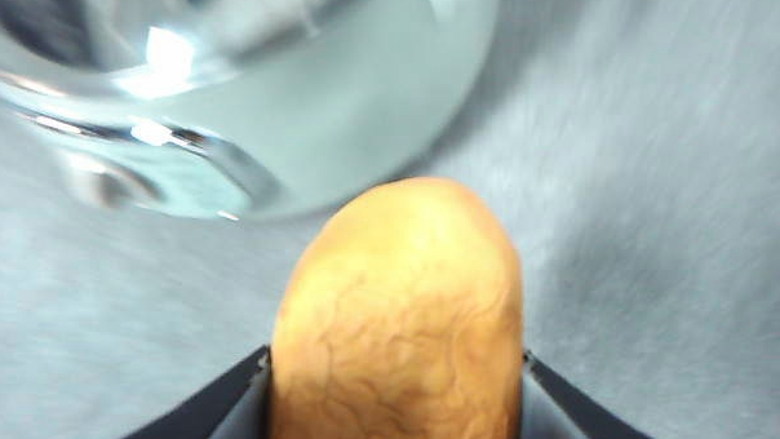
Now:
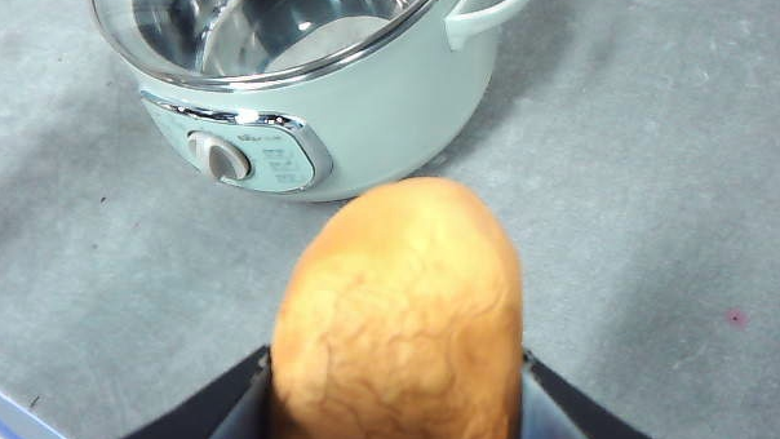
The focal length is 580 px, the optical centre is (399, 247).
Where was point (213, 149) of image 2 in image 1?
[105, 176]
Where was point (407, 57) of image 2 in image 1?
[370, 38]
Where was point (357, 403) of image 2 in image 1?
moved
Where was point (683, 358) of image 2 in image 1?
[750, 435]
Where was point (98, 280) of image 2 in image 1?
out of view
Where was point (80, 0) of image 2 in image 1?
out of view
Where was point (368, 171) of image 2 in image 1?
[329, 183]
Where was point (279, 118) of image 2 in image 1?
[186, 135]
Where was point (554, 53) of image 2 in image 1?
out of view
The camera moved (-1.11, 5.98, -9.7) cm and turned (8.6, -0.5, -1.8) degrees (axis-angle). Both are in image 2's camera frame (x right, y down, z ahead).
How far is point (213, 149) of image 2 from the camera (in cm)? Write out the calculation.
Match in image 1: (105, 176)
Lens distortion: small
With the camera's turn undone = (105, 176) rotated by (-8.6, 0.5, 1.8) degrees = (115, 255)
Parallax in y = 255 - 149 = 106 px
Pixels from centre = 255 - 247 = 8 px
Depth = (focal length * move down - pixels from centre * move ahead) / parallax = (580 * 5.98 - 8 * (-9.7)) / 106 = (3468.4 - (-77.6)) / 106 = 3546 / 106 = 33.5 cm
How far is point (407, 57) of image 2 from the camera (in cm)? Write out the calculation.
Match in image 1: (370, 38)
Lens distortion: small
With the camera's turn undone = (370, 38) rotated by (-8.6, 0.5, 1.8) degrees = (381, 131)
Parallax in y = 131 - 57 = 74 px
Pixels from centre = 131 - 247 = -116 px
Depth = (focal length * move down - pixels from centre * move ahead) / parallax = (580 * 5.98 - (-116) * (-9.7)) / 74 = (3468.4 - 1125.2) / 74 = 2343.2 / 74 = 31.7 cm
